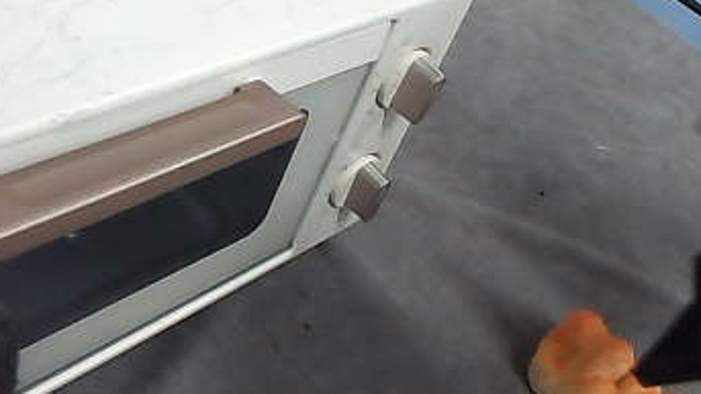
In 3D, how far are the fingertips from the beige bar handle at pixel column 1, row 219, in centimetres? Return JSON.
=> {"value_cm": 18.1}
